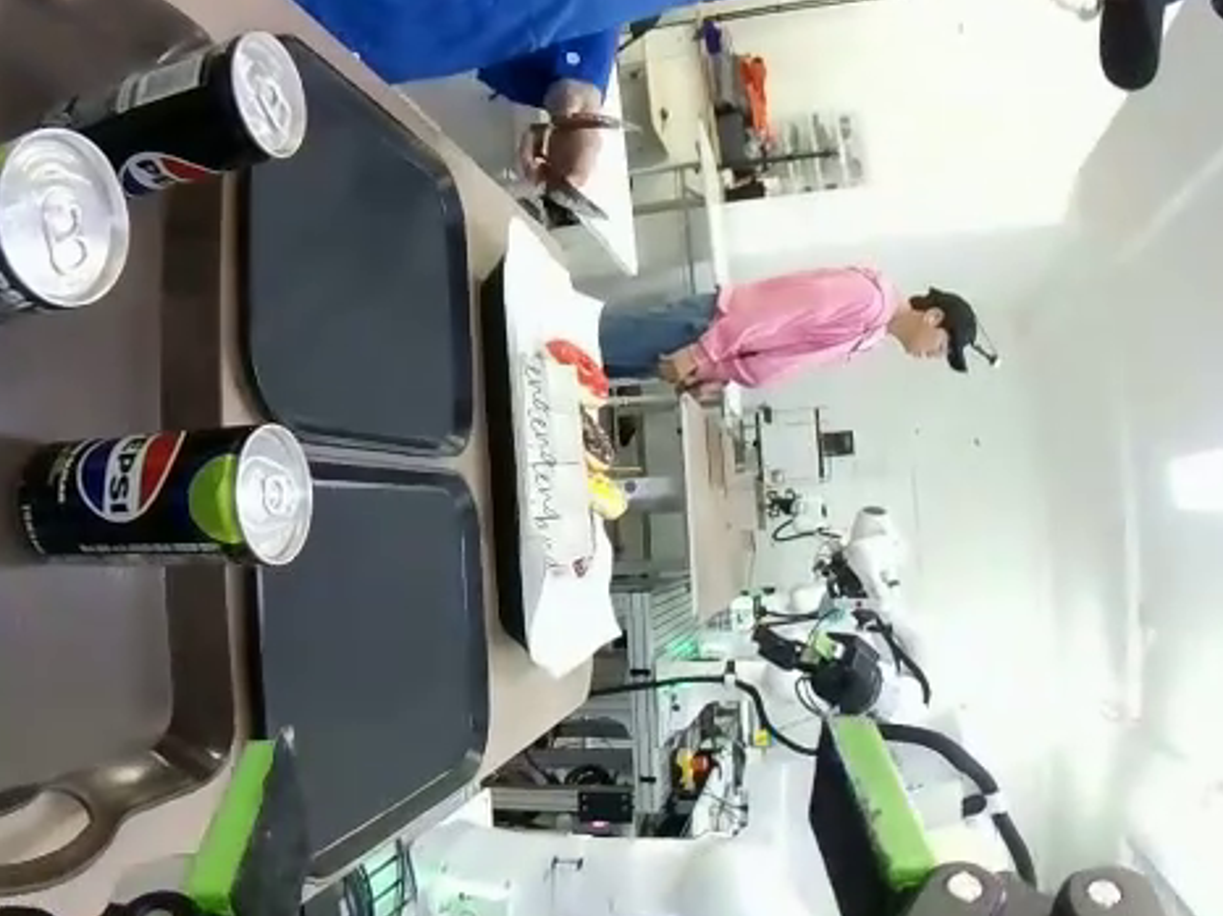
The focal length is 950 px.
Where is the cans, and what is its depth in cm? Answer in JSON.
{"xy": [158, 499], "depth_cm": 32.0}
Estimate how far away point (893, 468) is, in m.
4.28
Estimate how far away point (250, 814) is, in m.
0.11
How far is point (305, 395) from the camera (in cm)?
58.2
